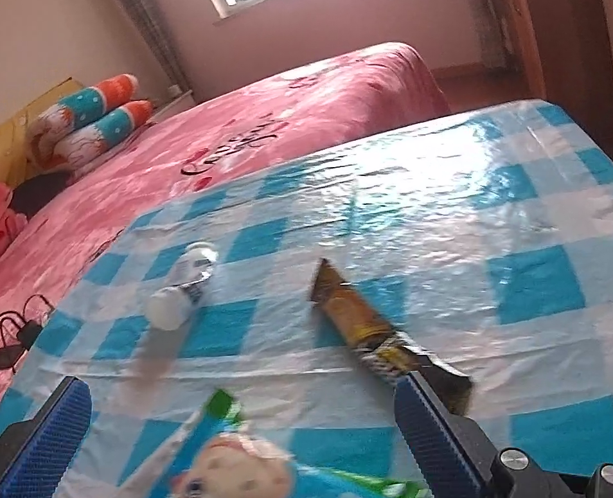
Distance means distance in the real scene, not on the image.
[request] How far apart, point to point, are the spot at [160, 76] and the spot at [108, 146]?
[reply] The distance is about 125.8 centimetres.
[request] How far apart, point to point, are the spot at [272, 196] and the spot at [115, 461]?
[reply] The distance is about 31.7 centimetres.
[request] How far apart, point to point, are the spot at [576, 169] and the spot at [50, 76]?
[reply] The distance is about 293.6 centimetres.
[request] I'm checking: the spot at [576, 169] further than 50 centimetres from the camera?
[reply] no
